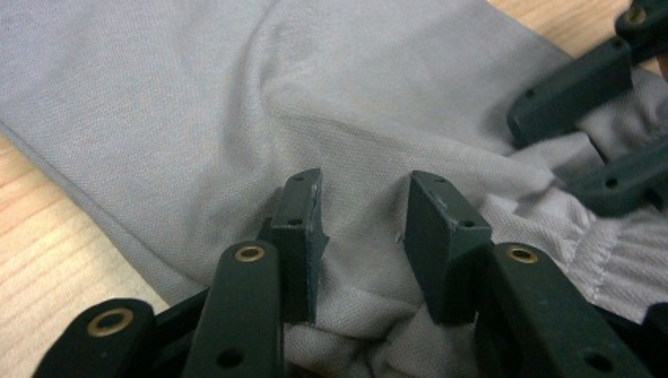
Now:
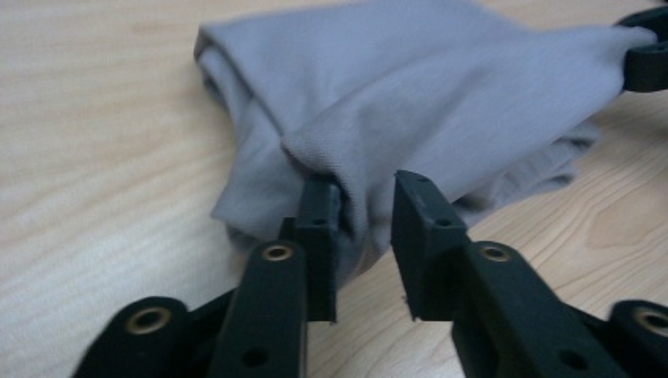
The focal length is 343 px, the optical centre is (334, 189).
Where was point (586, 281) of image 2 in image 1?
hidden
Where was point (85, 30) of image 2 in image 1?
out of view
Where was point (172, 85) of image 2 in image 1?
out of view
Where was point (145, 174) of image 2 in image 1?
out of view
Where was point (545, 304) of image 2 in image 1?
on the gripper
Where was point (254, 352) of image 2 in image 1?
on the gripper
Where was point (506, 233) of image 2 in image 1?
hidden
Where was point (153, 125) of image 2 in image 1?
out of view
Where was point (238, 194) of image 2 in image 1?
moved
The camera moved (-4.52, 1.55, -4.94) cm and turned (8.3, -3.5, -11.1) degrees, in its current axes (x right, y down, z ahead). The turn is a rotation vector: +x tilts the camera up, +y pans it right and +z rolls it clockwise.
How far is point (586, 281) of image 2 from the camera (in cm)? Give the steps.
Same point in image 1: hidden, so can't triangulate
Estimated depth: about 15.8 cm
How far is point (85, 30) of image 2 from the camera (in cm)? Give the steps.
Same point in image 1: out of view, so can't triangulate
Estimated depth: about 19.1 cm
